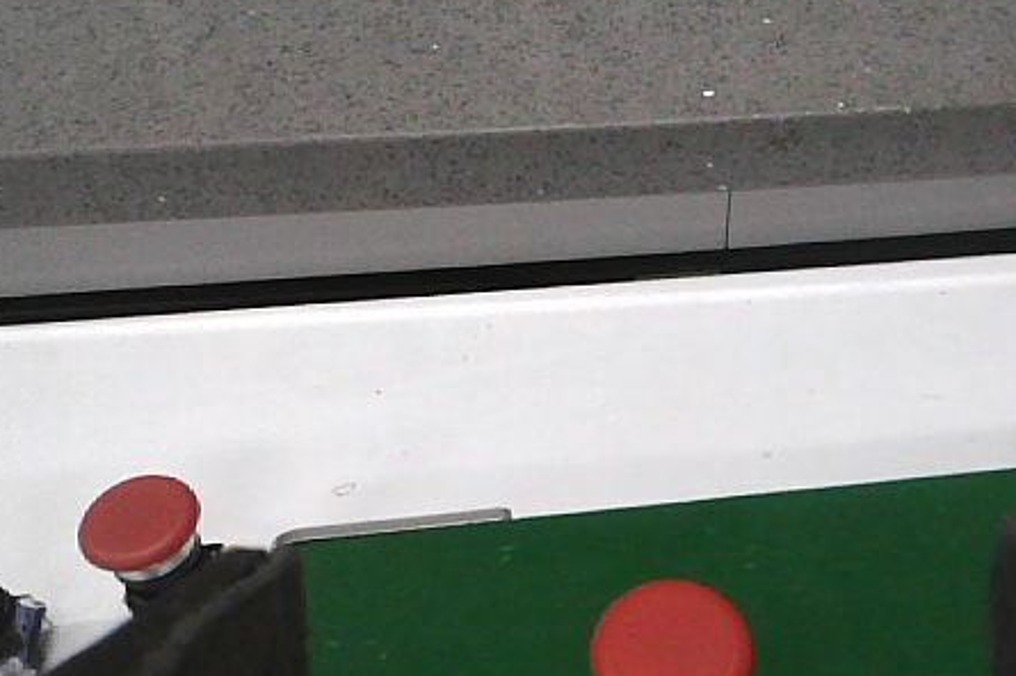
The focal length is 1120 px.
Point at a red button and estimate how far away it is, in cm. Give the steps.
Position in the image: (670, 645)
Endpoints: (592, 656), (752, 656)
Apparent size = 752 - 592 = 160 px
Physical size: about 3.8 cm
Depth = focal length * physical size / apparent size = 1120 * 3.8 / 160 = 26.6 cm
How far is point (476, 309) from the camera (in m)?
0.545
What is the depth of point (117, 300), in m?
0.547
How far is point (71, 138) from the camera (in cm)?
48.1
